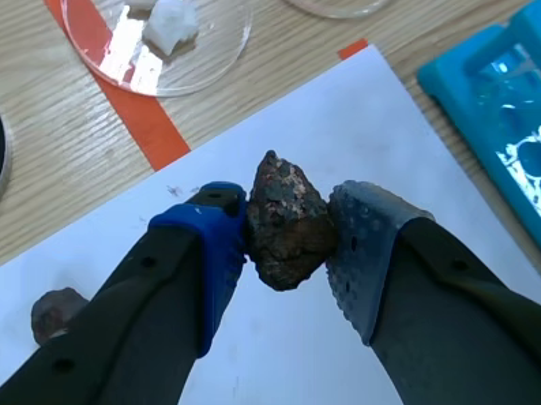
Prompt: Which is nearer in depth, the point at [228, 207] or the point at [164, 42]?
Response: It looks like the point at [228, 207] is nearer.

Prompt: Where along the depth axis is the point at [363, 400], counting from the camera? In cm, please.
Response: Approximately 24.8cm.

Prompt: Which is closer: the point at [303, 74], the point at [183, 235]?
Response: The point at [183, 235], I think.

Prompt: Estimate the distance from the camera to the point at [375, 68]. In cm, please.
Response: 29.1cm.

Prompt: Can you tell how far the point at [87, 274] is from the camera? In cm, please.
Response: Depth: 23.0cm.

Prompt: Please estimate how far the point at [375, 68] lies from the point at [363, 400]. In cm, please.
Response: About 16.9cm.

